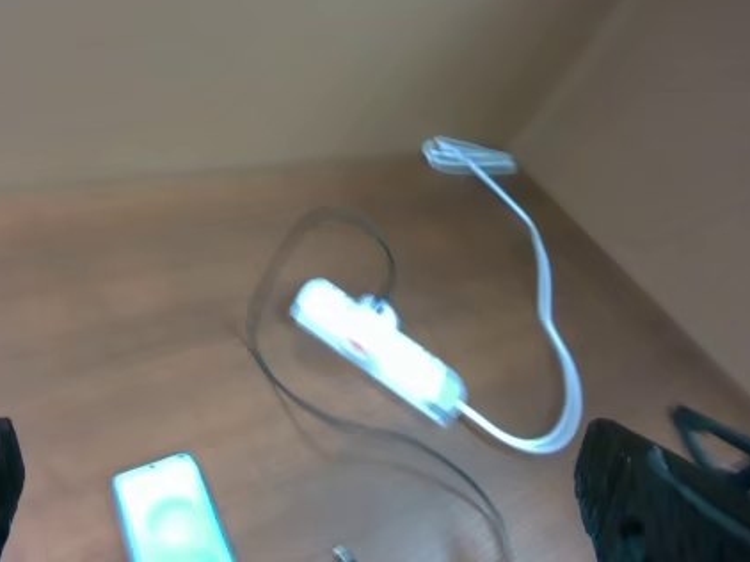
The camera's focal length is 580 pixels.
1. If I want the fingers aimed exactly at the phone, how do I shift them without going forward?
left by 0.110 m, down by 0.326 m
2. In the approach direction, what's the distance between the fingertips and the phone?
roughly 0.247 m
